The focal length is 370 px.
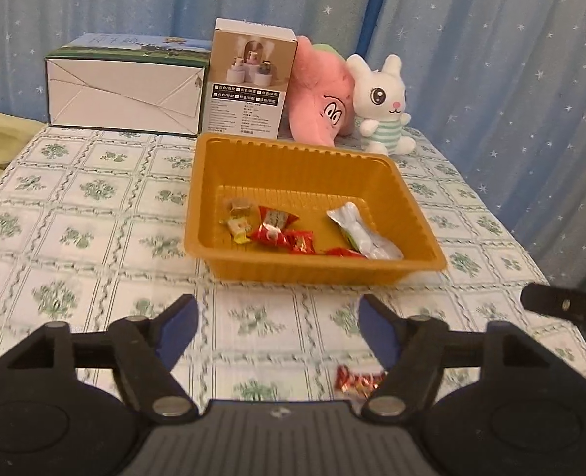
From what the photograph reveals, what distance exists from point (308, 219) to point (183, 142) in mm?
246

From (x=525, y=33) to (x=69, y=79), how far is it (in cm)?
99.7

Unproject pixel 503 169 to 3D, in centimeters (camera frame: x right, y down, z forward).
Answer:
(59.8, -18.3, 90.6)

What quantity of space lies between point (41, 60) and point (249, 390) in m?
1.098

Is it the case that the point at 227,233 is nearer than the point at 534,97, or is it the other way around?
the point at 227,233

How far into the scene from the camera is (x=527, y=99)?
2.535ft

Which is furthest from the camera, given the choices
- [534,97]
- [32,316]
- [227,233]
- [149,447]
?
[534,97]

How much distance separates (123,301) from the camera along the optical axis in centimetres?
32.1

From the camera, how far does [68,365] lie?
0.227 feet

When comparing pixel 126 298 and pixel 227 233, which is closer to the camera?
pixel 126 298

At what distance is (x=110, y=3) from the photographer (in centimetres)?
69.3

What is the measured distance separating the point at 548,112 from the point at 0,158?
5.289 ft

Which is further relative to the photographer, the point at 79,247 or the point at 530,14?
the point at 530,14

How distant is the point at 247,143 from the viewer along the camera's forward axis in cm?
45.6

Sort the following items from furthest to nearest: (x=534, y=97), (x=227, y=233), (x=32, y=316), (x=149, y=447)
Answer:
(x=534, y=97)
(x=227, y=233)
(x=32, y=316)
(x=149, y=447)

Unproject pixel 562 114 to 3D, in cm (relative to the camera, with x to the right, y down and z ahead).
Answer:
(76.5, -32.9, 78.6)

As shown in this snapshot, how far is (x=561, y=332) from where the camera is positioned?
0.409 m

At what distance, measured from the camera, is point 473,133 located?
34.66 inches

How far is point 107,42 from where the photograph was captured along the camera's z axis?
0.523m

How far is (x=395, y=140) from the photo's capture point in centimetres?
63.2

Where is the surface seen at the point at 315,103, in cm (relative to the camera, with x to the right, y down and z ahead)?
(3.8, -22.6, 59.2)

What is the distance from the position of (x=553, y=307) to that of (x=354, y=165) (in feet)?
1.175

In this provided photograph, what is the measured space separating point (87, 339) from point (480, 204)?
0.664 metres
